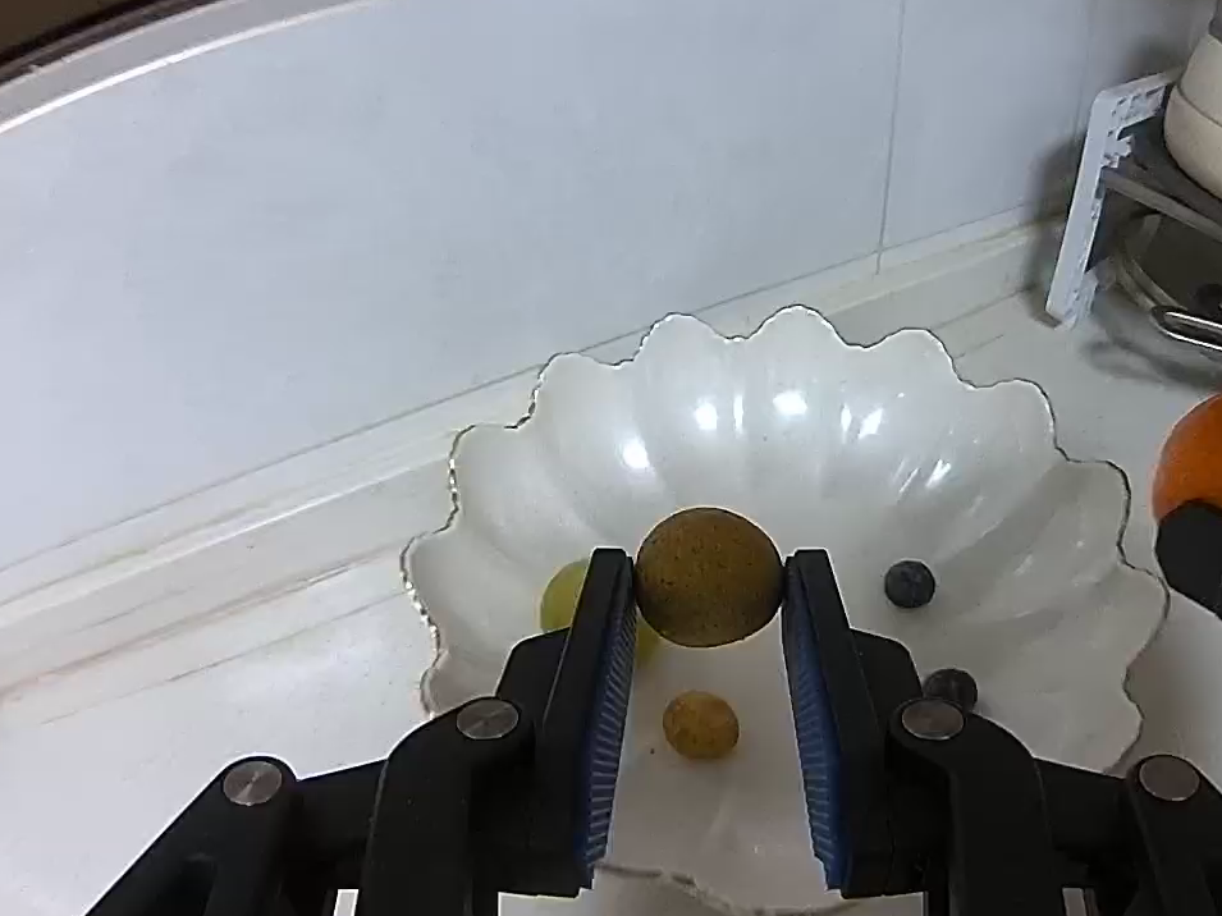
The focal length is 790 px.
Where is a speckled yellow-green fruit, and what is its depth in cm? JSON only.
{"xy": [705, 562], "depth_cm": 11.5}
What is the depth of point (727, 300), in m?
0.411
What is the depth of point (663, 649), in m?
0.308
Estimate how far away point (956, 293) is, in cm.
49.2
